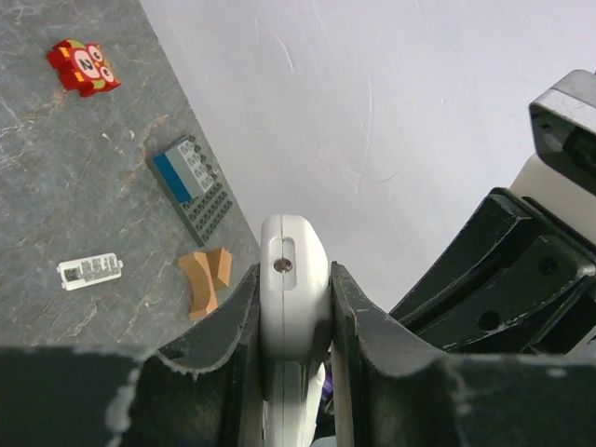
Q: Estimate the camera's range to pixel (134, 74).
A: 52.7cm
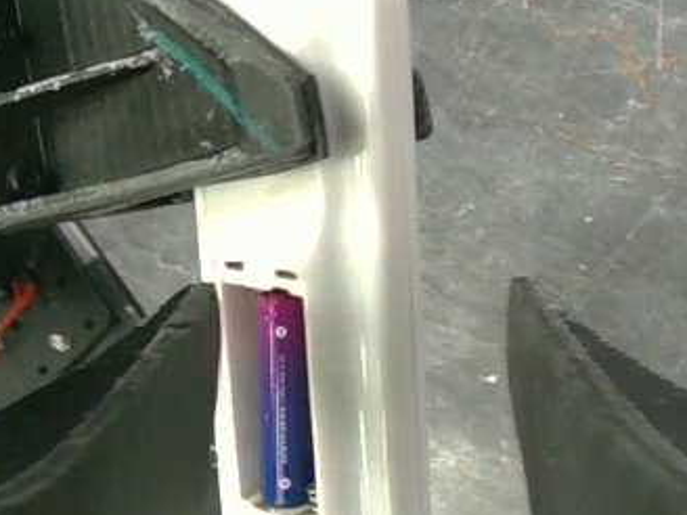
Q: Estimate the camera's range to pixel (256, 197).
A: 16.7cm
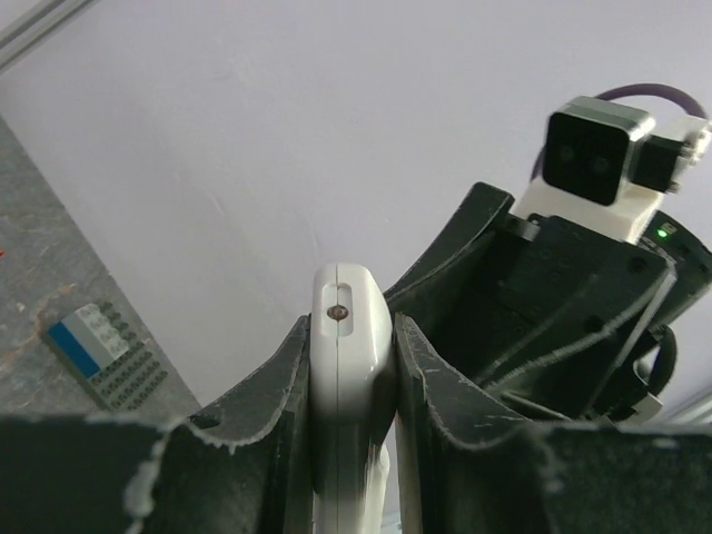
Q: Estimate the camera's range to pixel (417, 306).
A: 21.1cm
